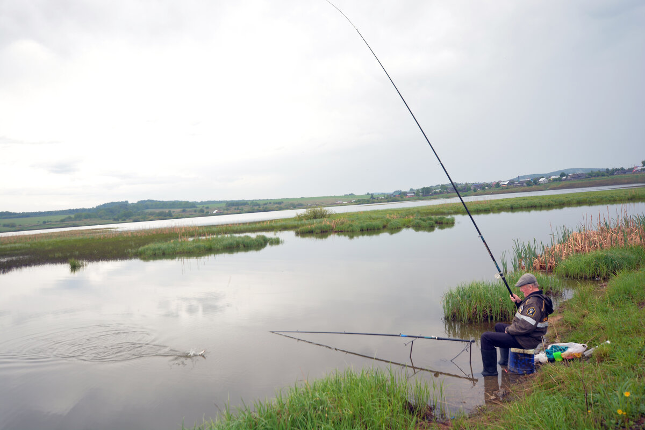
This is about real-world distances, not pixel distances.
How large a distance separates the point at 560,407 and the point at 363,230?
32.6 m

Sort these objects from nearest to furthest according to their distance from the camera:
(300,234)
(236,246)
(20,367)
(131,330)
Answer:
(20,367)
(131,330)
(236,246)
(300,234)

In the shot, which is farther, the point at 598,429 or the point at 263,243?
the point at 263,243

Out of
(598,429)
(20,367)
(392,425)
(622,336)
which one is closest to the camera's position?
(598,429)

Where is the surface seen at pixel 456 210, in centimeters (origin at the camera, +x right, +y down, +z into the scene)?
(1921, -66, 5034)

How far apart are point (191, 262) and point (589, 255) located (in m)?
20.7

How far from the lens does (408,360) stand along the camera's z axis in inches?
269

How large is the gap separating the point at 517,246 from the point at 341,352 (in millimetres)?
8843

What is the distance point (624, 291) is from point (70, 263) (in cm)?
2698

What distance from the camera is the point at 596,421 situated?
3037mm

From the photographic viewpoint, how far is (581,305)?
23.8 ft

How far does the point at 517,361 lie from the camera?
5.29 meters

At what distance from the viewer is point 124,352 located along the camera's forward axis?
8367mm

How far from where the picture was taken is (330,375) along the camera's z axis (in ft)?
18.3

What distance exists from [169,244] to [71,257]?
7.20 metres

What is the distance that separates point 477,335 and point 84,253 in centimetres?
3178

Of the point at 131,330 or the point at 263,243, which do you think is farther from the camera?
the point at 263,243

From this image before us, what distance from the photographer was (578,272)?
10.5m

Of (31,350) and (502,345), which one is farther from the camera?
(31,350)

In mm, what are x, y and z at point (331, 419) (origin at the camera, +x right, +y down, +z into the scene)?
(98, 2256, 3861)

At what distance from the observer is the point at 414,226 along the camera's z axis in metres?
35.3

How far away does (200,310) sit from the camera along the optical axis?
11781 millimetres

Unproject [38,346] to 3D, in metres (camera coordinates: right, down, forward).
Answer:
(-7.39, 3.42, 9.10)
